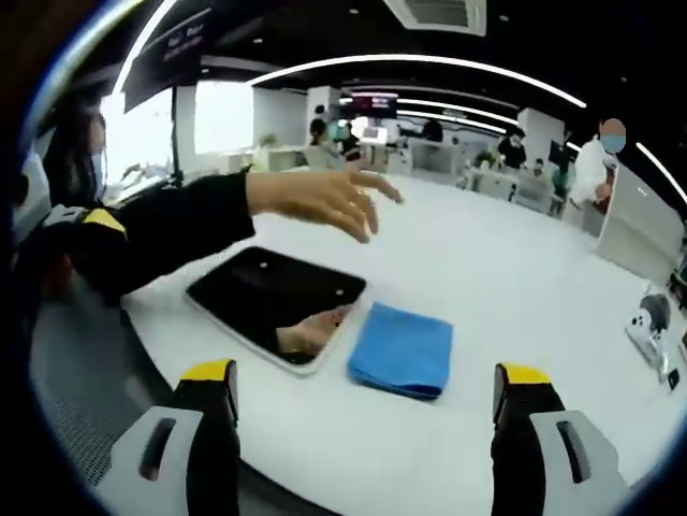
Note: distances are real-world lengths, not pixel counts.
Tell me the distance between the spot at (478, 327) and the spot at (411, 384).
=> 0.13 m
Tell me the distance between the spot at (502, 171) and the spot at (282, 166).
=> 3.77 m
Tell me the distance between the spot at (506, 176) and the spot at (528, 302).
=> 2.86 m
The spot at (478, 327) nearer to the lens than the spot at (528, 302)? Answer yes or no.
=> yes
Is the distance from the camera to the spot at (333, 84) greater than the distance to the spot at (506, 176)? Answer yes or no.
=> yes
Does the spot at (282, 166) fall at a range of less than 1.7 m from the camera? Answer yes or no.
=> no
